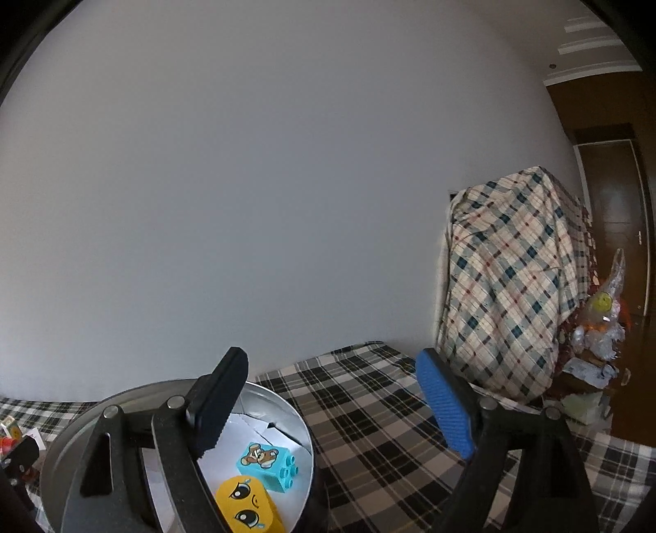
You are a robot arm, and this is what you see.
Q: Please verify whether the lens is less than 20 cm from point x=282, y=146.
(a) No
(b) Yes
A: a
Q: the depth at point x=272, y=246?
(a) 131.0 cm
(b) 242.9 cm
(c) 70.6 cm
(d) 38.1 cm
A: d
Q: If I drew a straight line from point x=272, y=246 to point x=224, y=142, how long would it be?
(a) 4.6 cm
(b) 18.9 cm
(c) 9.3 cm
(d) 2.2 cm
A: b
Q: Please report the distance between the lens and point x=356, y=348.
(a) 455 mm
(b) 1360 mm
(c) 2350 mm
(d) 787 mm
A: a
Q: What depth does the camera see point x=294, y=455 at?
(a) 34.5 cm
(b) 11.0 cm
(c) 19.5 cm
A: c
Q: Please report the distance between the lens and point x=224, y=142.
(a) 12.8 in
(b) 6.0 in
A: a
